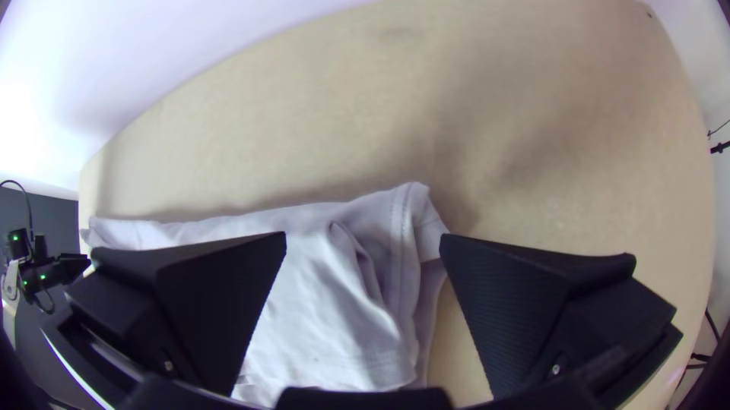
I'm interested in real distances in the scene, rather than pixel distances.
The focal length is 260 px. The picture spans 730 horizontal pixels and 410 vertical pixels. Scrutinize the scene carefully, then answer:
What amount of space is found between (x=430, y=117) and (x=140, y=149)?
358 millimetres

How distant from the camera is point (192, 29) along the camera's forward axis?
18.9 centimetres

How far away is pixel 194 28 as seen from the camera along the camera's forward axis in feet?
0.62

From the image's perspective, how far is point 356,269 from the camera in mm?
113

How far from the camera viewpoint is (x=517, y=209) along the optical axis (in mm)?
131

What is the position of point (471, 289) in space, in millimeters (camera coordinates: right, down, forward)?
(38, 42, 81)

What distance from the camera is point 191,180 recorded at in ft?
0.69

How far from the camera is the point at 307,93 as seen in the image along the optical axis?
0.18 m

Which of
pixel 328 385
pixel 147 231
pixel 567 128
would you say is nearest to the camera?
pixel 328 385

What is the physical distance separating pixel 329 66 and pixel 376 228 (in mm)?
125

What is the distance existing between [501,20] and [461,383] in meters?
0.26

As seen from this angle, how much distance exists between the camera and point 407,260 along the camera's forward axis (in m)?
0.12

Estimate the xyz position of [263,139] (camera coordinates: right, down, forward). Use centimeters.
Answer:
(-7.6, -2.6, 18.8)

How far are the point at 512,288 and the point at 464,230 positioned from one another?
0.269ft

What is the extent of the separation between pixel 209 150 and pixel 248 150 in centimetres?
5.1

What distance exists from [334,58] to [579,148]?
181mm

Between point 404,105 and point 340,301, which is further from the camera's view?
point 404,105

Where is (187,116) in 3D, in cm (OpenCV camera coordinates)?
(-18.6, -6.0, 22.6)

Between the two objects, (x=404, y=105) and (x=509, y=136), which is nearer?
(x=509, y=136)

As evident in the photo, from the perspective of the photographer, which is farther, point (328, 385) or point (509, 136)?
point (509, 136)

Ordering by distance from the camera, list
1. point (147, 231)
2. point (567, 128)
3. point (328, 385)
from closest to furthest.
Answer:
1. point (328, 385)
2. point (567, 128)
3. point (147, 231)

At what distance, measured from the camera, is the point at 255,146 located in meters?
0.19

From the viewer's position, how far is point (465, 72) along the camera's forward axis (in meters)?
0.15
